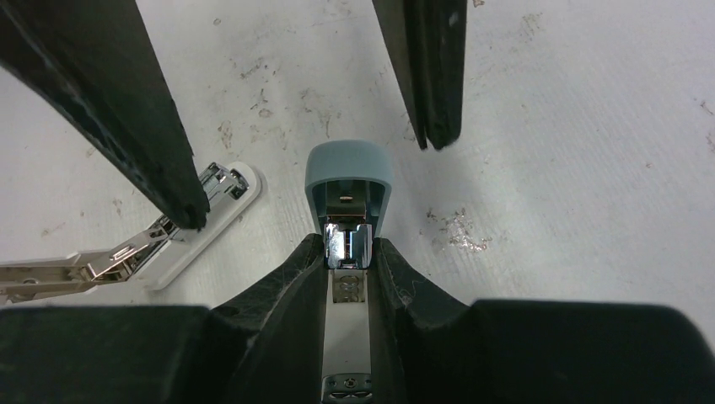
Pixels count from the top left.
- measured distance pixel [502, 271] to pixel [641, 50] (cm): 15
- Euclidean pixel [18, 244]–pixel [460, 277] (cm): 34
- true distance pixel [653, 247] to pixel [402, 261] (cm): 15
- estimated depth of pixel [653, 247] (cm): 18
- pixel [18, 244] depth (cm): 29
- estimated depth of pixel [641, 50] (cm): 21
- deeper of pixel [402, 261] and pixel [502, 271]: pixel [502, 271]
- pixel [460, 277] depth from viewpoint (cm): 20
